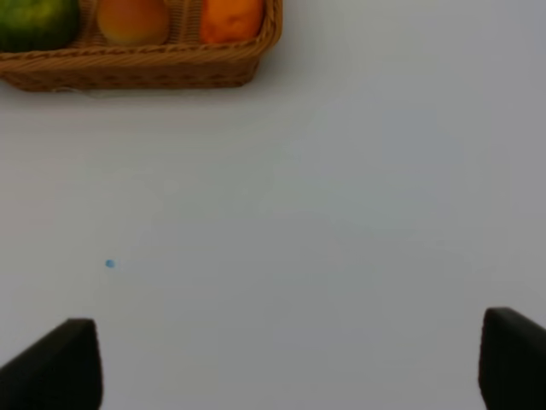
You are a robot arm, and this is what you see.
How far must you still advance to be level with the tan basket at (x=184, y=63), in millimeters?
346
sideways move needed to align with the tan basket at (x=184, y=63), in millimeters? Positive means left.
76
